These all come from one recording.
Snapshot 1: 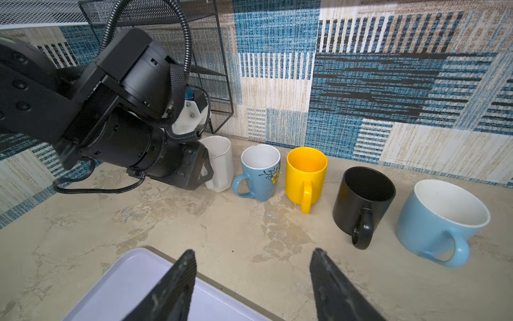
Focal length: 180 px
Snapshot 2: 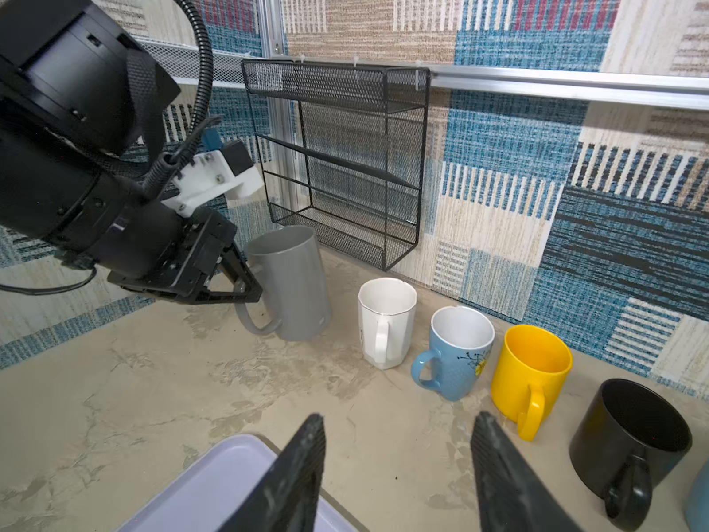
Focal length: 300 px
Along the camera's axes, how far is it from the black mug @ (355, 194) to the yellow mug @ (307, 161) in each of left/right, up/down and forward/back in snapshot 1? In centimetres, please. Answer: left by 4.6 cm / up by 5.0 cm / forward by 11.2 cm
